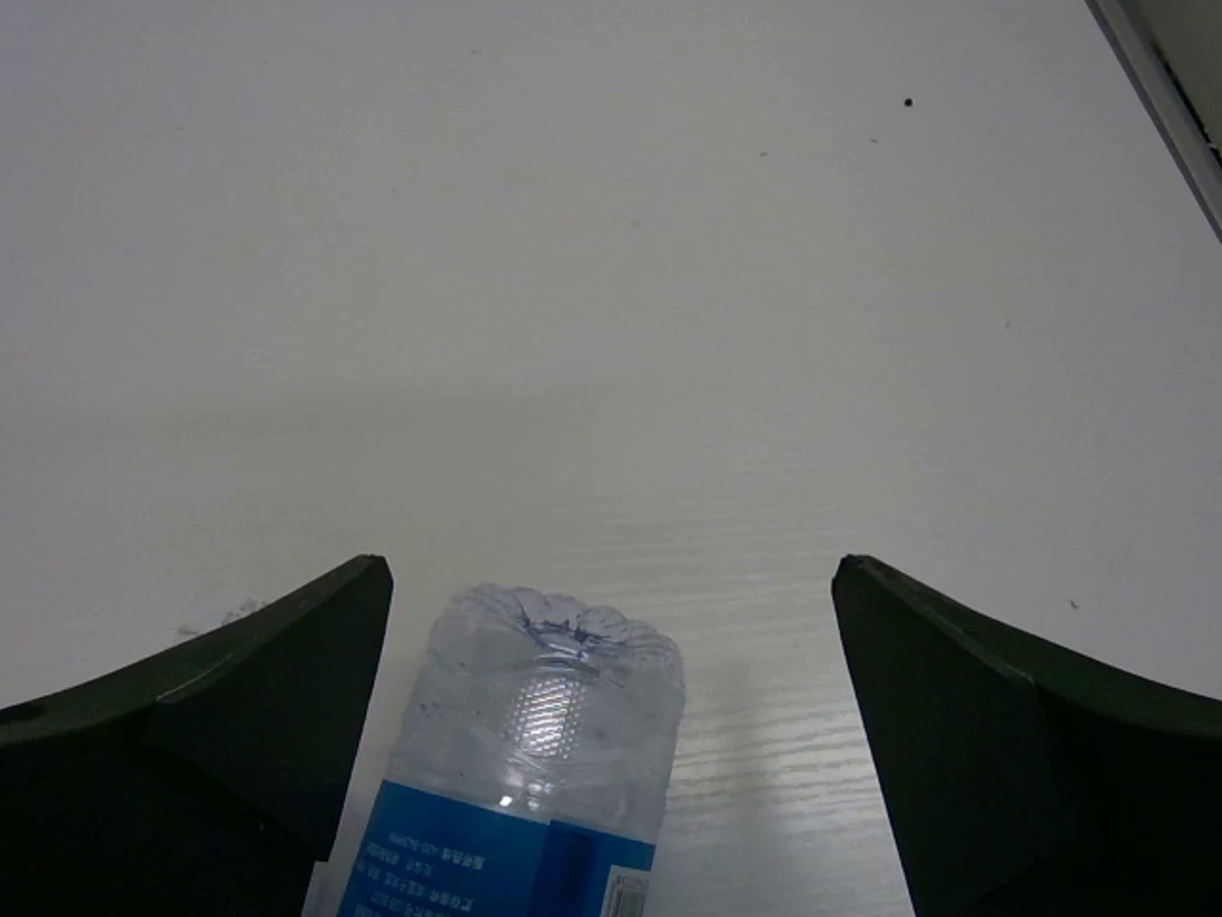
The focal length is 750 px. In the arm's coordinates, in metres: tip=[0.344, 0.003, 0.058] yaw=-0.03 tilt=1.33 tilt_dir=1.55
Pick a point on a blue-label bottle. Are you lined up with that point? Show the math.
Blue-label bottle: pixel (545, 747)
Spot straight below the gripper: (614, 615)
Gap right in the image ≈ -0.014 m
Gap up in the image ≈ -0.029 m
Image right, in the arm's axes = (cos(yaw), sin(yaw)) = (cos(-0.03), sin(-0.03)) = (1.000, -0.030)
Image up, in the arm's axes = (-sin(yaw), cos(yaw)) = (0.030, 1.000)
Move = gap right × image right + gap up × image up = -0.014 × (1.000, -0.030) + (-0.029) × (0.030, 1.000) = (-0.015, -0.029) m
Goal = tip + move = (0.344, 0.003) + (-0.015, -0.029) = (0.329, -0.026) m
Length of the move = √((-0.015)² + (-0.029)²) = 0.033 m
Lined up (within 0.02 m)? 0.033 ≥ 0.02, so no
